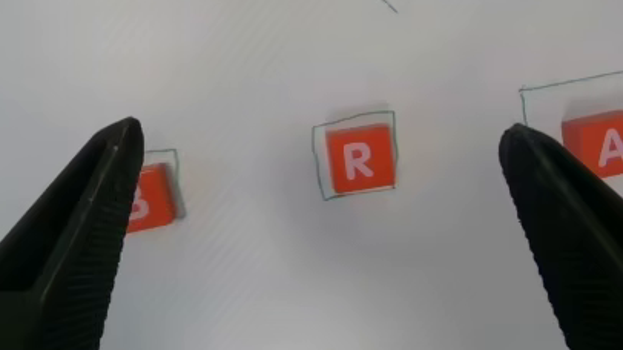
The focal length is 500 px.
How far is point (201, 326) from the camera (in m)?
0.265
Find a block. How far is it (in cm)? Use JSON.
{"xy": [600, 135], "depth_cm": 23.6}
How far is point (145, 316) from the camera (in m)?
0.264
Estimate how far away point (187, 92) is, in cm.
24.6
